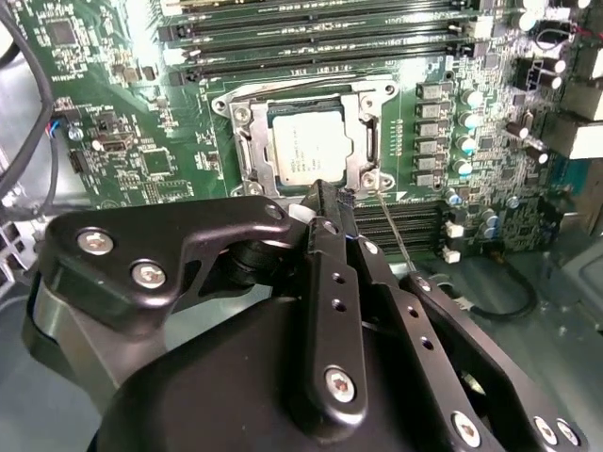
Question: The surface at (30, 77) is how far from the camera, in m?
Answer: roughly 0.213 metres

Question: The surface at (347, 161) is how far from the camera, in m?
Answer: roughly 0.217 metres

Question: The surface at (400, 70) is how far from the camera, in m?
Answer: roughly 0.199 metres

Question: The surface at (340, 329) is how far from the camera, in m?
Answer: roughly 0.076 metres

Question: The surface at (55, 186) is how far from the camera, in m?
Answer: roughly 0.245 metres

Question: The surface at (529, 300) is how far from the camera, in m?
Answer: roughly 0.216 metres

